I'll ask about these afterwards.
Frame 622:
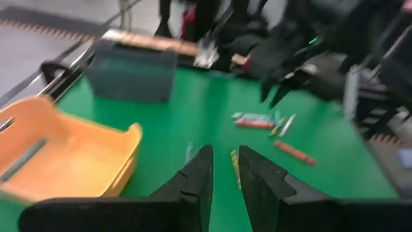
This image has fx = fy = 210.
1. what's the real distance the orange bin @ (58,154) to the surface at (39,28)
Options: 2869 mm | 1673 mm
2869 mm
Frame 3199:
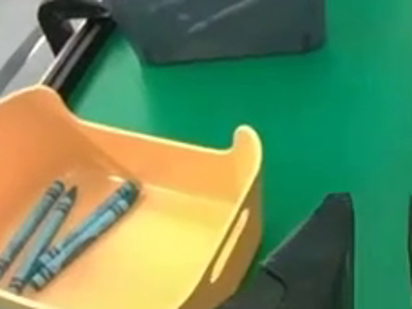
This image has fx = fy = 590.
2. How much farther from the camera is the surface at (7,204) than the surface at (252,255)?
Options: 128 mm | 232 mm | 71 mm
71 mm
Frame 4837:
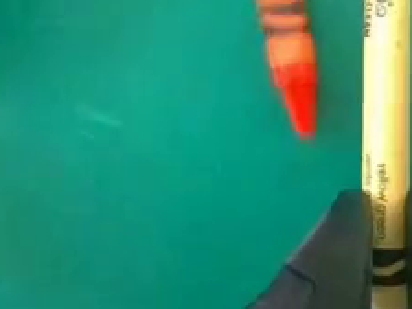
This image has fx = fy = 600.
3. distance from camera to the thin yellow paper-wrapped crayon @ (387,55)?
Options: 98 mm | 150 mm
98 mm
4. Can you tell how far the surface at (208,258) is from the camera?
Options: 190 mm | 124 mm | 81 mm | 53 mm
124 mm
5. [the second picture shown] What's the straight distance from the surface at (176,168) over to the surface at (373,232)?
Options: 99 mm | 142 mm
142 mm
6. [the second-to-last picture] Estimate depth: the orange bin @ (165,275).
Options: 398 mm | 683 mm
398 mm
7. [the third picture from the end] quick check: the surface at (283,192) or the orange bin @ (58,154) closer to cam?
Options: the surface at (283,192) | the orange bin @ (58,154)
the surface at (283,192)
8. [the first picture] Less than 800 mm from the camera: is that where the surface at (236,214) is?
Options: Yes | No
Yes
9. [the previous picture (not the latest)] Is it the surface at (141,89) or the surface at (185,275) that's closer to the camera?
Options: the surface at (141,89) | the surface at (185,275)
the surface at (185,275)
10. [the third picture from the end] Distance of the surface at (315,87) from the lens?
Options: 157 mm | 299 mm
299 mm
